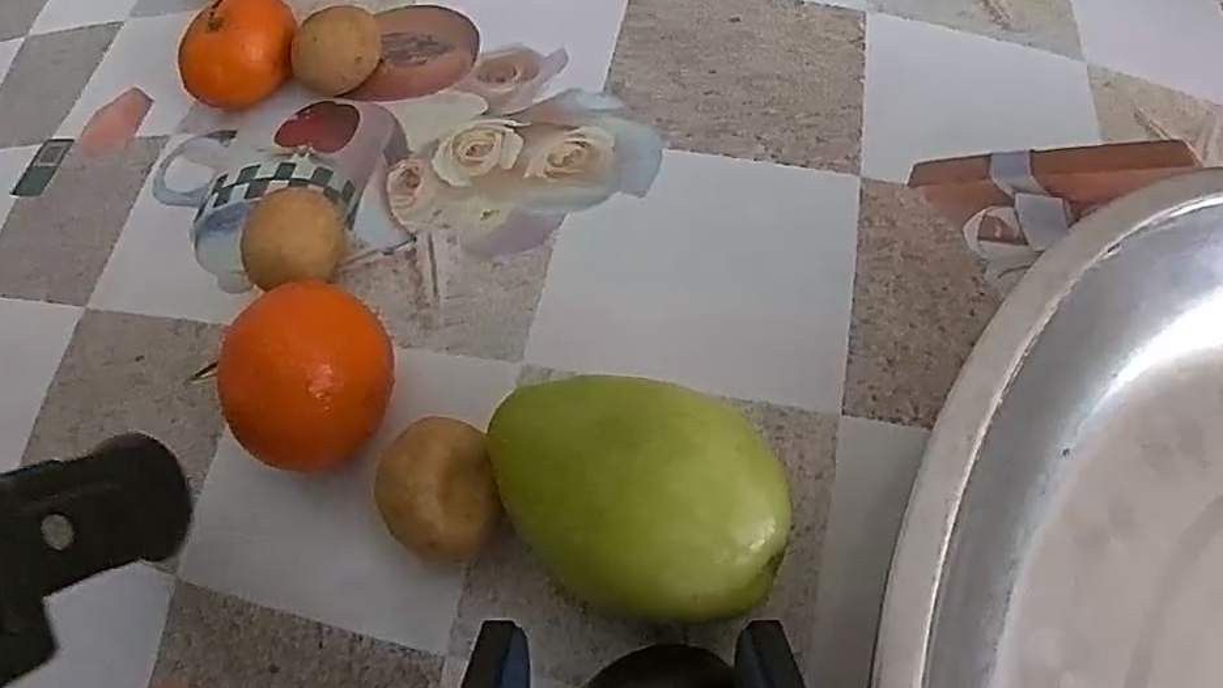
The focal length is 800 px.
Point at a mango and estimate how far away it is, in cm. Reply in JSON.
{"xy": [644, 492], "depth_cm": 11.9}
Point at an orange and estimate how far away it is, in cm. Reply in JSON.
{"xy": [302, 357], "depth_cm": 13.6}
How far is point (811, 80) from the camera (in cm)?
18.7
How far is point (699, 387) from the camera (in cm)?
16.1
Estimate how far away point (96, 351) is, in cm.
18.1
